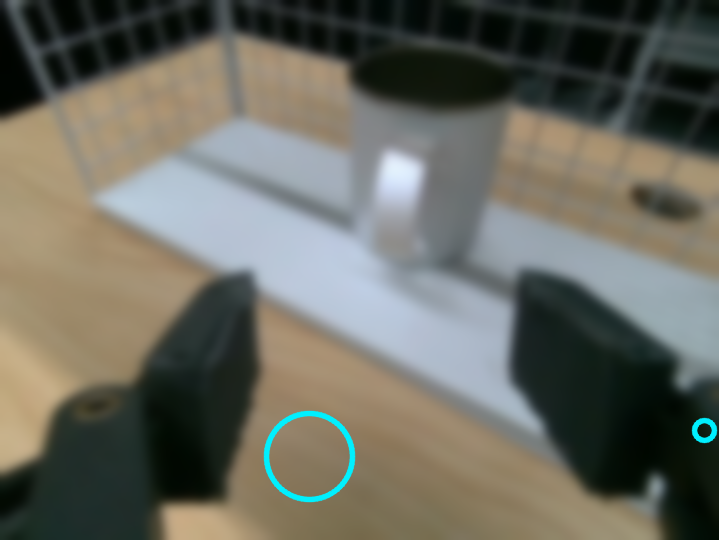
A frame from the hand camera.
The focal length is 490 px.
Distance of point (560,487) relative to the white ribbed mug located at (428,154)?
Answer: 15.9 centimeters
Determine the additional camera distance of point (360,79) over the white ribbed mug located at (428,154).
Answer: 4.0 centimeters
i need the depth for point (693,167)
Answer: 41.4 centimeters
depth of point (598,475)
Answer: 7.6 centimeters
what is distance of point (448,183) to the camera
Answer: 25.1 centimeters
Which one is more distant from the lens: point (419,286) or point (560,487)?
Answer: point (419,286)
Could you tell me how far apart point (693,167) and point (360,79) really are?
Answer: 31.7 centimeters
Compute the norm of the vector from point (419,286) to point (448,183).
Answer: 6.4 centimeters
